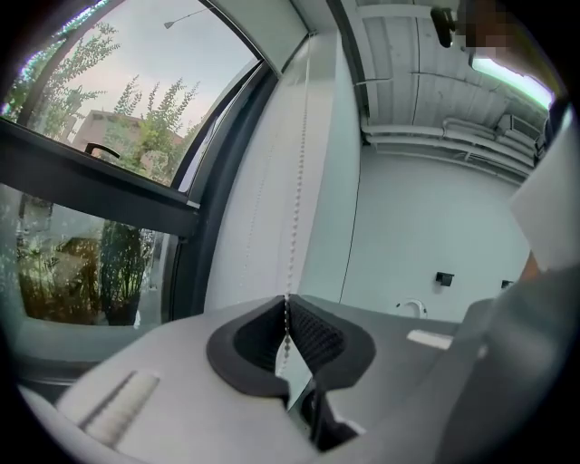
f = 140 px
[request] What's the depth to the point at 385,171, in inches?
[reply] I'd say 58.5 in.
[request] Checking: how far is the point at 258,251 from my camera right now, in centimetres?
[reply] Looks like 23.9 cm.
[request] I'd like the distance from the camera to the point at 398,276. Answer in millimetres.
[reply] 1184 mm from the camera.
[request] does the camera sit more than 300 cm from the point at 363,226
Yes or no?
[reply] No
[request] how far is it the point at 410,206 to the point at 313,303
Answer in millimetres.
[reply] Estimated: 1915 mm.
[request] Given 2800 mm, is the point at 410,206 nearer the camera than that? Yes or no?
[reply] Yes
